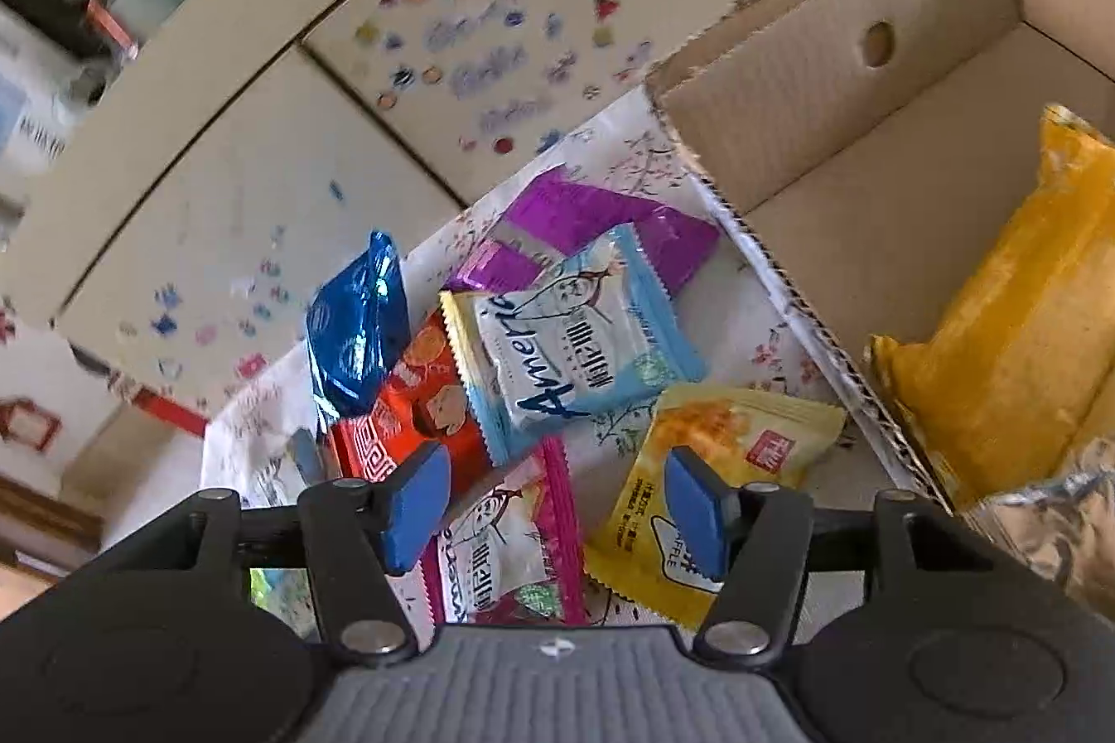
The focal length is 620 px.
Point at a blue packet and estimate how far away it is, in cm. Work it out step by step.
Pixel: (591, 340)
Edges: (463, 383), (667, 294)
Size in the image = sqrt((667 - 463)**2 + (383 - 294)**2) = 223 px
Actual size ~ 8.6 cm
Depth = focal length * actual size / size in the image = 620 * 8.6 / 223 = 23.9 cm
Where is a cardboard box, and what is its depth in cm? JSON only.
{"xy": [853, 120], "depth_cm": 21.7}
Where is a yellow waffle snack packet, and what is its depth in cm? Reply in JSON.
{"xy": [996, 397], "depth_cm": 12.0}
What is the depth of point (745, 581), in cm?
6.8
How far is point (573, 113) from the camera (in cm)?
34.7
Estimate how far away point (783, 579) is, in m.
0.07
